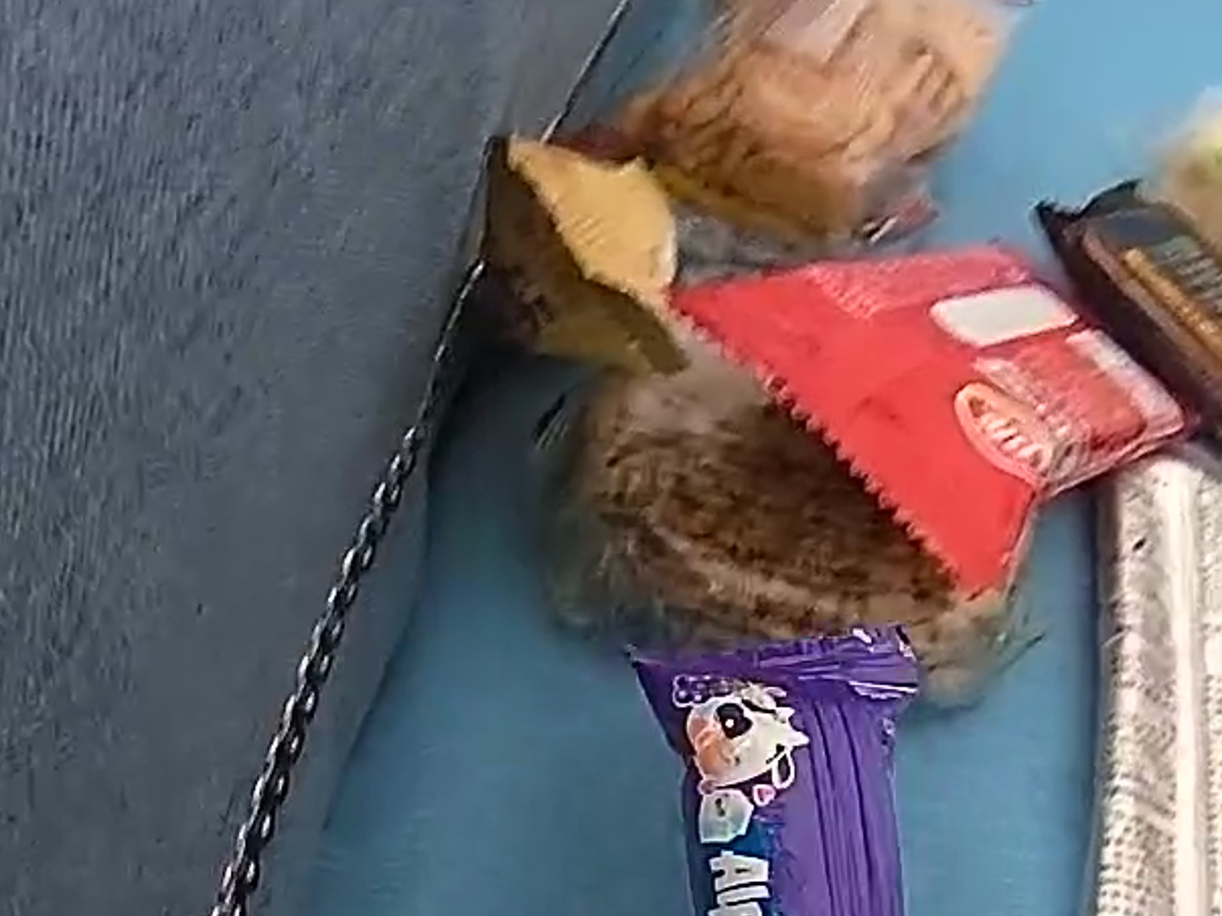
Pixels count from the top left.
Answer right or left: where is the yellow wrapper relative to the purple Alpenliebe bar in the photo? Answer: left
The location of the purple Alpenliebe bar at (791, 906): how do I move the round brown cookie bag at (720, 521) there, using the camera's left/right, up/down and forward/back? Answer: 1 centimeter to the right; 5 centimeters down; 9 centimeters back
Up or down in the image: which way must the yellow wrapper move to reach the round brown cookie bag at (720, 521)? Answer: down
